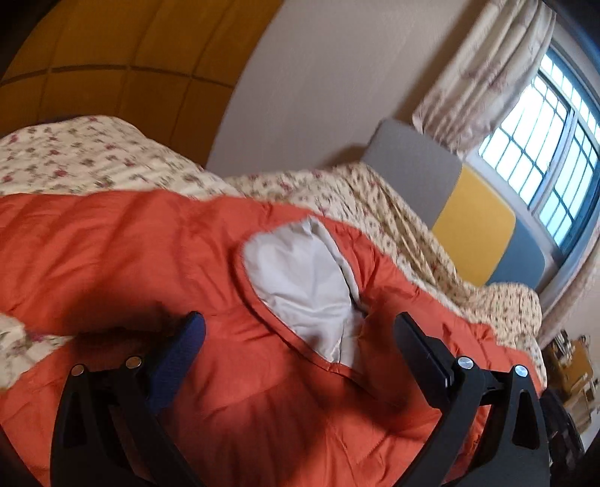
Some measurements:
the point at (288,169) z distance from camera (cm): 131.5
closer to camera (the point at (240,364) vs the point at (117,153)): point at (240,364)
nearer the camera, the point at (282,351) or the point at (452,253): point at (282,351)
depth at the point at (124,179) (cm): 23.4
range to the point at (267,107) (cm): 120.4
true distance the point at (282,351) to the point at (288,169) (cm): 130.0
